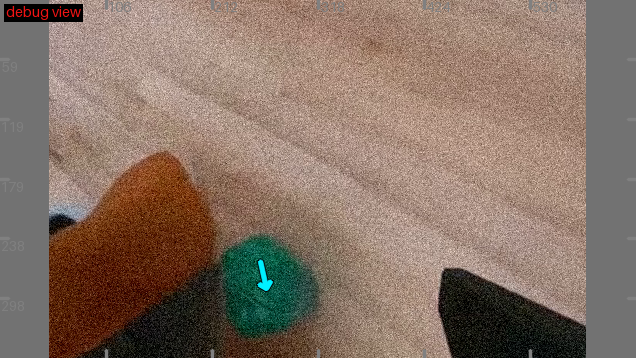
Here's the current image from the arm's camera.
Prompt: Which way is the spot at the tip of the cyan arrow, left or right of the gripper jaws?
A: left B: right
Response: A

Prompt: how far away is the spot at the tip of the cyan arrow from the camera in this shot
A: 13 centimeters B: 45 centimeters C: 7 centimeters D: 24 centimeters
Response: D

